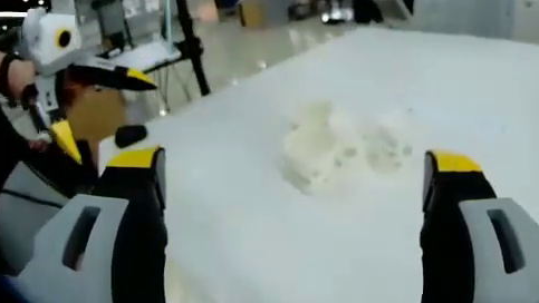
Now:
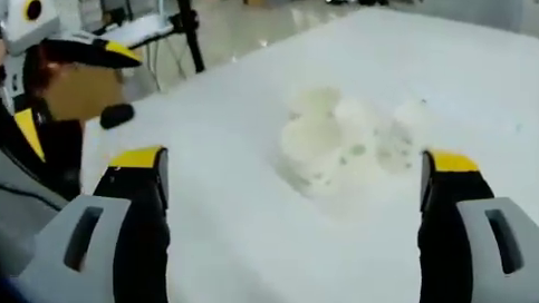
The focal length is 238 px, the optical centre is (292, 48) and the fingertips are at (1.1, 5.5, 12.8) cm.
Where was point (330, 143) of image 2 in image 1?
[325, 147]
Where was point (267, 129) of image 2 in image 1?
[269, 141]
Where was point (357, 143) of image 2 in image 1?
[349, 146]
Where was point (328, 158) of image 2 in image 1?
[324, 159]
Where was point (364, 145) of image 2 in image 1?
[355, 148]
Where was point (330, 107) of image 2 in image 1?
[326, 118]
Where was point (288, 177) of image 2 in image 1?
[291, 180]
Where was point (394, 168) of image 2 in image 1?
[384, 168]
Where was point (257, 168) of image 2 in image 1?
[264, 174]
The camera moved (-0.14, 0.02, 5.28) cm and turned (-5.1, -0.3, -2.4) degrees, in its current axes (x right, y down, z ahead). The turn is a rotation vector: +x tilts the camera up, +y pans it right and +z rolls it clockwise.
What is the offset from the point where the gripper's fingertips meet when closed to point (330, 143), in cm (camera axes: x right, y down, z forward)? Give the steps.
Match in image 1: (325, 147)
Lens distortion: too large to triangulate
Estimated depth: about 23.3 cm
Right of the camera: about 4.0 cm
Down from the camera: about 10.0 cm
Offset = (right, down, depth) - fingertips = (4.0, 10.0, 23.3) - (1.1, 5.5, 12.8) = (2.9, 4.5, 10.5) cm
Between the fingers? no
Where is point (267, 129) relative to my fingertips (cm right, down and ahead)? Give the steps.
Match in image 1: (269, 141)
Lens distortion: too large to triangulate
Estimated depth: about 37.9 cm
Right of the camera: about -4.1 cm
Down from the camera: about 13.7 cm
Offset = (right, down, depth) - fingertips = (-4.1, 13.7, 37.9) - (1.1, 5.5, 12.8) = (-5.2, 8.2, 25.1) cm
Between the fingers? no
